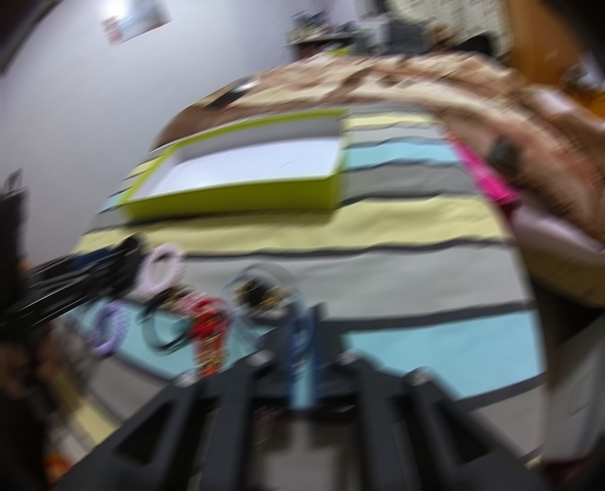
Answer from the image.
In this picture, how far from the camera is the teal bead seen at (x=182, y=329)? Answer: 5 inches.
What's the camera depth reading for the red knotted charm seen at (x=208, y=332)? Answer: 5 inches.
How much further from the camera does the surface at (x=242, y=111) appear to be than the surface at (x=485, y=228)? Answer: 19 inches.
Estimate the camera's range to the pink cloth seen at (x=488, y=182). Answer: 11 inches.
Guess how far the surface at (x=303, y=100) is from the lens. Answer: 23 inches.
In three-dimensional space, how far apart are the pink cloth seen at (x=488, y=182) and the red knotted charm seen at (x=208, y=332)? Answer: 16 inches.
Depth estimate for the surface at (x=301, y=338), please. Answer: 5 inches.
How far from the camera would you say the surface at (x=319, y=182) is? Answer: 6 inches.
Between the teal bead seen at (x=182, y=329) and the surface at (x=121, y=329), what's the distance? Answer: 3 inches.
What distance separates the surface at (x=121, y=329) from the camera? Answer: 6 inches.
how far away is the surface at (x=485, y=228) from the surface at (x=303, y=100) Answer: 25 inches.
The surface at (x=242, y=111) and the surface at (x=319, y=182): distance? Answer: 26 inches.
